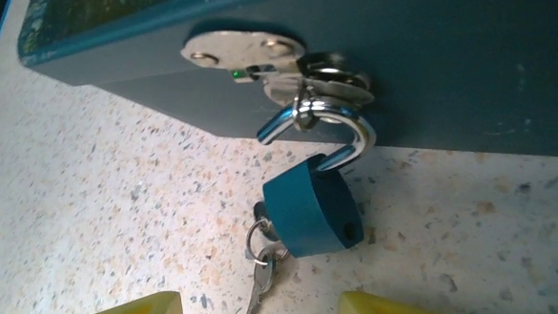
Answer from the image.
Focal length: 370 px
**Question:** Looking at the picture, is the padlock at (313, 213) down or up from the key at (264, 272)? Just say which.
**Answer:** Up.

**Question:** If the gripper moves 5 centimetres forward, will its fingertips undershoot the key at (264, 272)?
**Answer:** No.

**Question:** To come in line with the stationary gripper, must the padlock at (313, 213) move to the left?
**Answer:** Yes.

